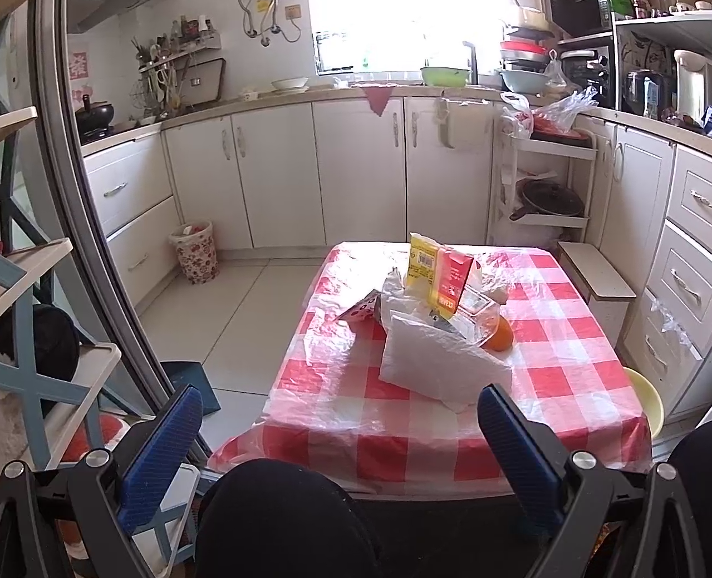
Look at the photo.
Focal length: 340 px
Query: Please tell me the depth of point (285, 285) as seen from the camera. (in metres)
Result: 1.478 m.
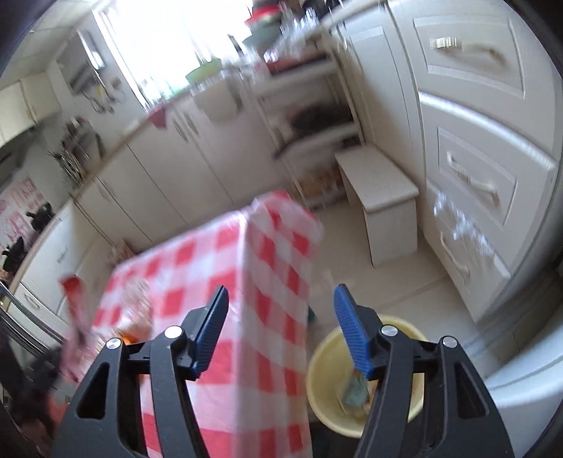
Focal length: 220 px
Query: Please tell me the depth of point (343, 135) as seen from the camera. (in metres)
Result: 0.793 m.
